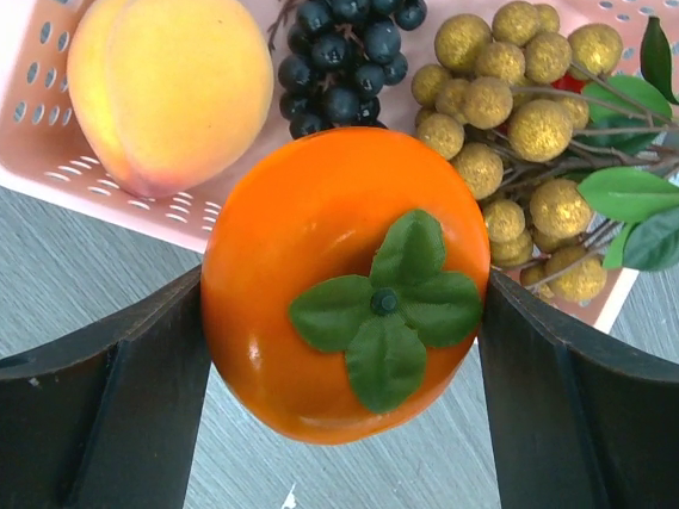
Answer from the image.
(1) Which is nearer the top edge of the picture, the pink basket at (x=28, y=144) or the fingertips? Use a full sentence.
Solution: The pink basket at (x=28, y=144) is closer to the top edge than the fingertips.
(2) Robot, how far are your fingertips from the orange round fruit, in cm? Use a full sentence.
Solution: Right now, the orange round fruit is 4.5 centimeters from the gripper tips.
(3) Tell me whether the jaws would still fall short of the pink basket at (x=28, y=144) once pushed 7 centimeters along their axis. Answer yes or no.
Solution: No
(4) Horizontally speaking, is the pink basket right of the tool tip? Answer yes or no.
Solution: No
